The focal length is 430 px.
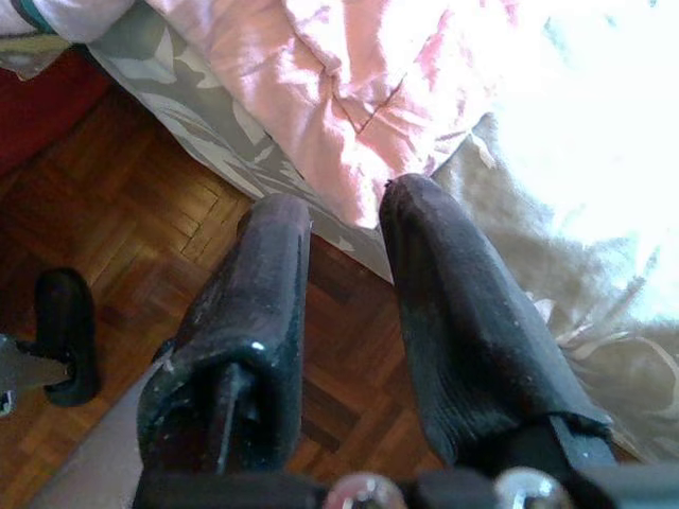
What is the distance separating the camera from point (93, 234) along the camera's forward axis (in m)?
0.648

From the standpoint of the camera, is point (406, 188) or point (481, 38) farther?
point (481, 38)

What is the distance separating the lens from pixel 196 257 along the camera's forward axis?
2.168 feet

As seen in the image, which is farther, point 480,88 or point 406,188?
point 480,88

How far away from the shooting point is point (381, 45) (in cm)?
20.7

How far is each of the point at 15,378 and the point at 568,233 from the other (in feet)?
2.105

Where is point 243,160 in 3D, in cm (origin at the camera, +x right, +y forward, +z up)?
(-7.2, 32.8, 6.9)

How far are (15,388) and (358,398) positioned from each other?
1.564 ft

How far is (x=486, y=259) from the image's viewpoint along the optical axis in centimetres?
6.6

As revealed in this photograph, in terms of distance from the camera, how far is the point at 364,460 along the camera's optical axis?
69.9cm

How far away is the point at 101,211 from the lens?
64.7 cm

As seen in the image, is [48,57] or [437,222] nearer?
[437,222]

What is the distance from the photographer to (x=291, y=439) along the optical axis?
7.3 cm

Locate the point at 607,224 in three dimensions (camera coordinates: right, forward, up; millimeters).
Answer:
(160, 249, 16)

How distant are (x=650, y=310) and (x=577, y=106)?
0.135 m

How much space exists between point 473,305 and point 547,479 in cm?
2.5

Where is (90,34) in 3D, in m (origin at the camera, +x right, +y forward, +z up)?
(-0.132, 0.226, 0.116)

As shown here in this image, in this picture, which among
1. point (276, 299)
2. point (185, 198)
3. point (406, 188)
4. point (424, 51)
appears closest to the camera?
point (276, 299)

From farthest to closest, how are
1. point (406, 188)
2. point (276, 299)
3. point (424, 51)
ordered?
point (424, 51), point (406, 188), point (276, 299)

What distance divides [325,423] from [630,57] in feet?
2.064

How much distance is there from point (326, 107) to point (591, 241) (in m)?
0.175

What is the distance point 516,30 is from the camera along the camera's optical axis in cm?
21.5

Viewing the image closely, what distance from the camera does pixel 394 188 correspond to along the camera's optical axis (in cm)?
9.6
